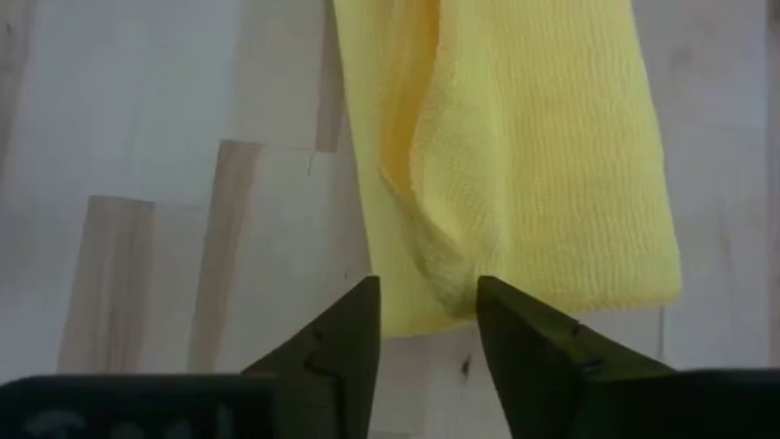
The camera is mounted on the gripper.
offset from gripper axis to the yellow towel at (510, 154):
Right 30 mm; up 30 mm
gripper advance needed to reach the yellow towel:
38 mm
